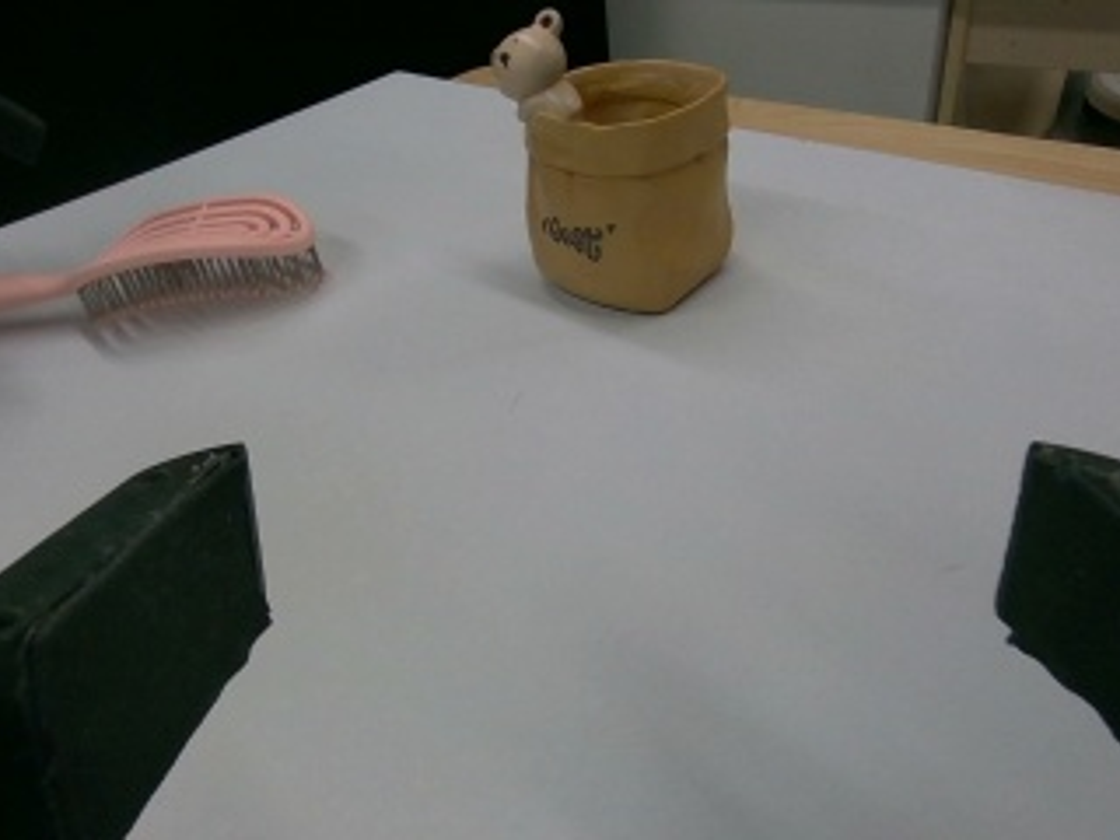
Prompt: Tell me how wide the pouch is. [centimetres] Reply in plain English.
Response: The pouch: about 7.7 cm.

Prompt: Estimate, in the real 3D scene, the distance from the pouch seen at [624, 187] to the brush seen at [169, 253]. [centimetres] Reply in plain English.
Response: Around 22.5 cm, point to point.

Prompt: How far away from the viewer does the pouch sit? [centimetres] Reply in plain English.
Response: 27.0 cm, roughly.

